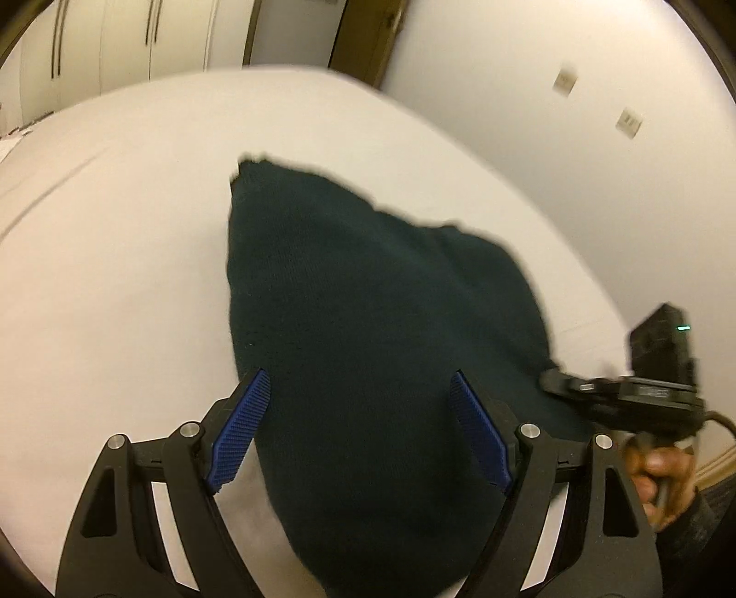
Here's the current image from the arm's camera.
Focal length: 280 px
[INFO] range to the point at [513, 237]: 305 mm
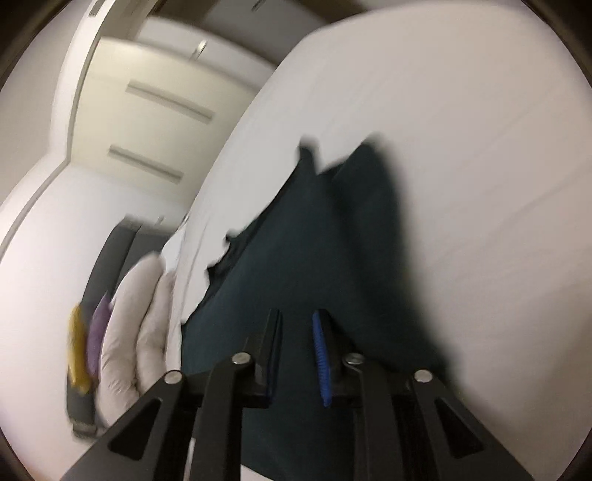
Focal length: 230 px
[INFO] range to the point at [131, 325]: 770 mm
